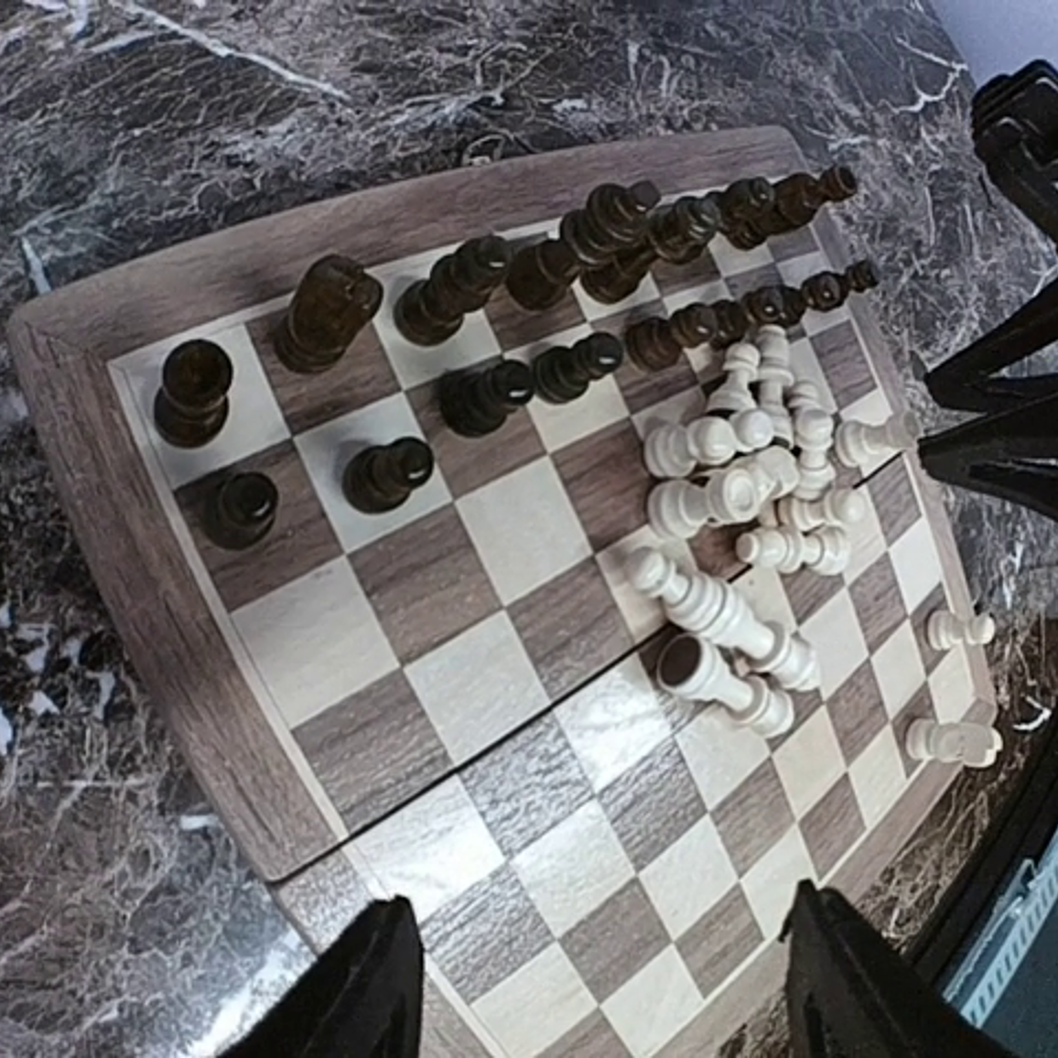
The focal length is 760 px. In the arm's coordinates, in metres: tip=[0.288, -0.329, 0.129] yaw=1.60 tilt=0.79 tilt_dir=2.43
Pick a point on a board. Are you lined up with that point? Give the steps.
Board: pixel (413, 704)
Spot straight below the gripper: (389, 807)
Gap right in the picture ≈ 0.007 m
Gap up in the picture ≈ 0.024 m
Picture right, in the arm's axes = (cos(yaw), sin(yaw)) = (cos(1.60), sin(1.60)) = (-0.029, 1.000)
Picture up, in the arm's axes = (-sin(yaw), cos(yaw)) = (-1.000, -0.029)
Move = gap right × picture right + gap up × picture up = 0.007 × (-0.029, 1.000) + 0.024 × (-1.000, -0.029) = (-0.024, 0.006) m
Target = tip + move = (0.288, -0.329) + (-0.024, 0.006) = (0.264, -0.323) m
Distance to move = √((-0.024)² + 0.006²) = 0.025 m
Lined up (within 0.02 m)? 0.025 ≥ 0.02, so no
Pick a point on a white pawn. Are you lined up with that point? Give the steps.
White pawn: pixel (946, 629)
Spot straight below the gripper: (389, 807)
Gap right in the picture ≈ 0.231 m
Gap up in the picture ≈ 0.037 m
Picture right, in the arm's axes = (cos(yaw), sin(yaw)) = (cos(1.60), sin(1.60)) = (-0.029, 1.000)
Picture up, in the arm's axes = (-sin(yaw), cos(yaw)) = (-1.000, -0.029)
Move = gap right × picture right + gap up × picture up = 0.231 × (-0.029, 1.000) + 0.037 × (-1.000, -0.029) = (-0.044, 0.230) m
Target = tip + move = (0.288, -0.329) + (-0.044, 0.230) = (0.244, -0.099) m
Distance to move = √((-0.044)² + 0.230²) = 0.234 m
Lined up (within 0.02 m)? 0.234 ≥ 0.02, so no
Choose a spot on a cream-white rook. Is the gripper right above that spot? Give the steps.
Cream-white rook: pixel (691, 671)
Spot straight below the gripper: (389, 807)
Gap right in the picture ≈ 0.079 m
Gap up in the picture ≈ 0.031 m
Picture right, in the arm's axes = (cos(yaw), sin(yaw)) = (cos(1.60), sin(1.60)) = (-0.029, 1.000)
Picture up, in the arm's axes = (-sin(yaw), cos(yaw)) = (-1.000, -0.029)
Move = gap right × picture right + gap up × picture up = 0.079 × (-0.029, 1.000) + 0.031 × (-1.000, -0.029) = (-0.033, 0.078) m
Target = tip + move = (0.288, -0.329) + (-0.033, 0.078) = (0.255, -0.251) m
Distance to move = √((-0.033)² + 0.078²) = 0.085 m
Lined up (within 0.02 m)? 0.085 ≥ 0.02, so no
